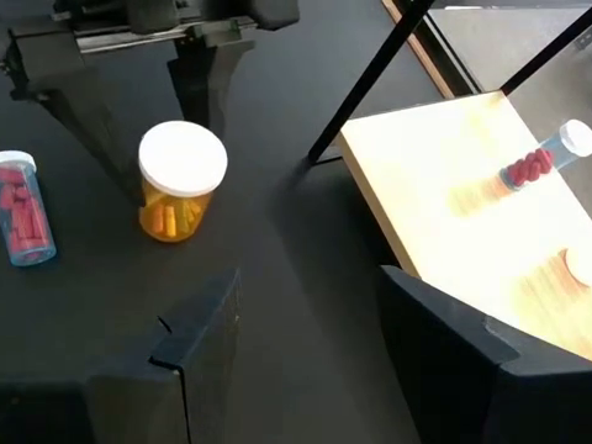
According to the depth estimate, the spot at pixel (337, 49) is 0.39 m from the camera.
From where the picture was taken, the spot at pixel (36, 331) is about 0.21 m away.
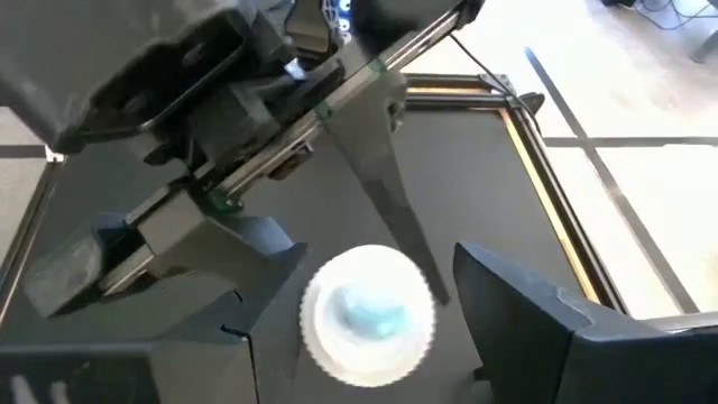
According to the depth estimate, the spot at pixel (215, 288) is 0.44 m from the camera.
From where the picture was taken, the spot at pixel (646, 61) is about 2.55 m away.
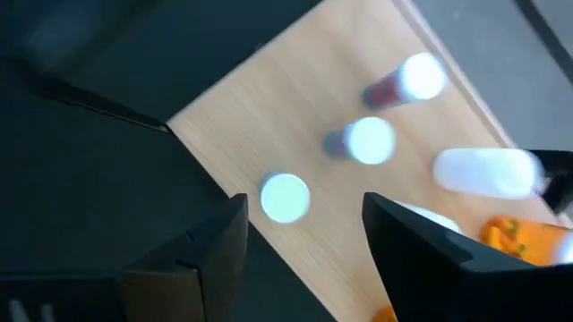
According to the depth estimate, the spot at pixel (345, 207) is 0.22 m from the camera.
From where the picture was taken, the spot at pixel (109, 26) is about 0.24 m away.
